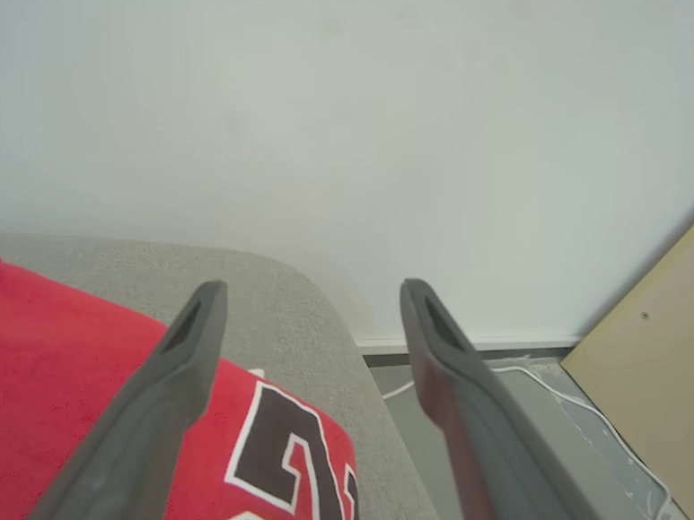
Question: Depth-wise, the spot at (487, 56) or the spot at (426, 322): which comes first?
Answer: spot at (426, 322)

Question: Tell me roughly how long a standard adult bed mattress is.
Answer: A standard adult mattress is about 2 metres long.

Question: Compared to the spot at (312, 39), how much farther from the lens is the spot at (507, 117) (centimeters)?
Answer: 8.6

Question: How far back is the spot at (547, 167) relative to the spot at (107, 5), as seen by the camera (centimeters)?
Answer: 19.5

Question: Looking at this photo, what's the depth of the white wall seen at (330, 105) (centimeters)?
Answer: 39.6

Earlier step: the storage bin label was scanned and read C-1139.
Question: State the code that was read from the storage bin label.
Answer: C-1139

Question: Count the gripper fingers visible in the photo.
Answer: Two

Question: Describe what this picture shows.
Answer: Two dark gripper fingers reach over a grey surface with a red fabric item bearing black and white markings, in front of a pale wall with a white cable on the floor to the right.

